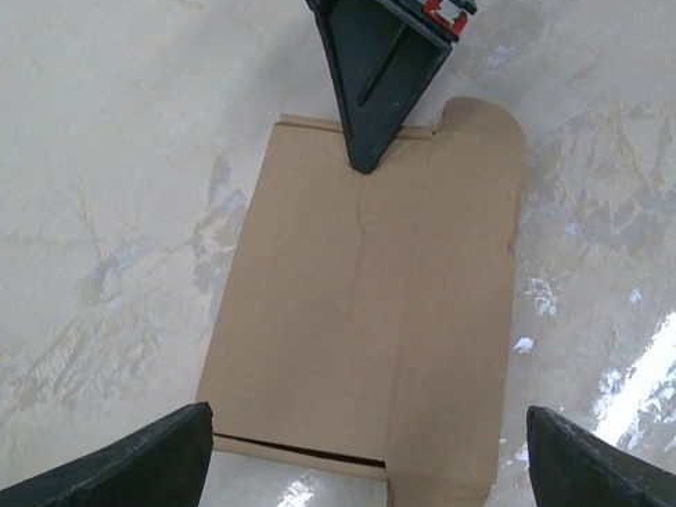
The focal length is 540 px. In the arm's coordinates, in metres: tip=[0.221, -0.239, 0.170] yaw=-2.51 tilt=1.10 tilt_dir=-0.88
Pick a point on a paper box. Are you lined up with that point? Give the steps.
Paper box: pixel (358, 356)
Spot straight below the gripper: (403, 437)
Offset right in the image: about -0.022 m
Offset up in the image: about 0.039 m
Image right, in the arm's axes = (cos(yaw), sin(yaw)) = (cos(-2.51), sin(-2.51)) = (-0.807, -0.590)
Image up, in the arm's axes = (-sin(yaw), cos(yaw)) = (0.590, -0.807)
Move = offset right * image right + offset up * image up = -0.022 * (-0.807, -0.590) + 0.039 * (0.590, -0.807) = (0.041, -0.018) m
Target = tip + move = (0.221, -0.239) + (0.041, -0.018) = (0.262, -0.257) m
Length of the move = sqrt(0.041^2 + (-0.018)^2) = 0.045 m
Lined up (within 0.02 m)? 0.045 >= 0.02, so no
